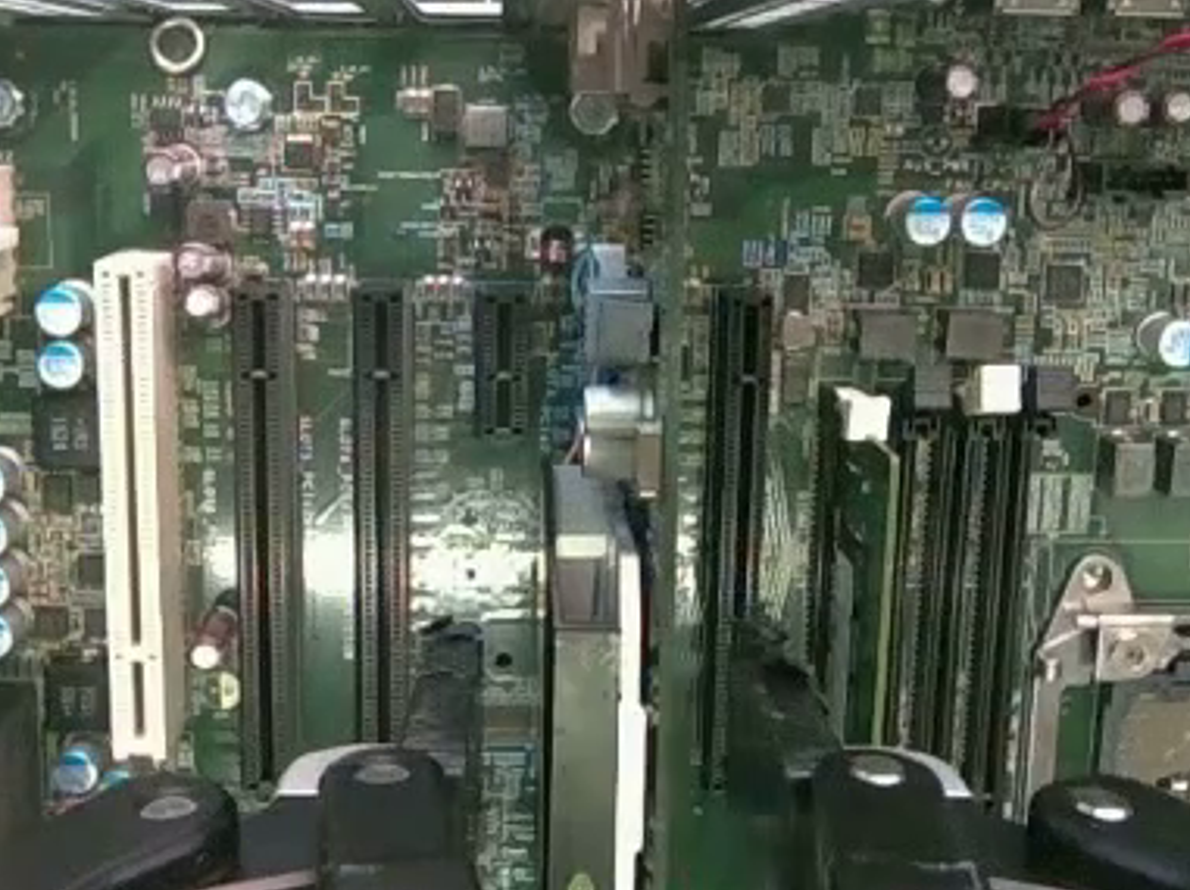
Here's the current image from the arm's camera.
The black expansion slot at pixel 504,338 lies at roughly twenty-one centimetres from the camera.
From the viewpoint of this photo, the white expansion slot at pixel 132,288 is twenty centimetres away.
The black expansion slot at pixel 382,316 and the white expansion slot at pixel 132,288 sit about four centimetres from each other.
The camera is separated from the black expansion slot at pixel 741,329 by twenty-one centimetres.
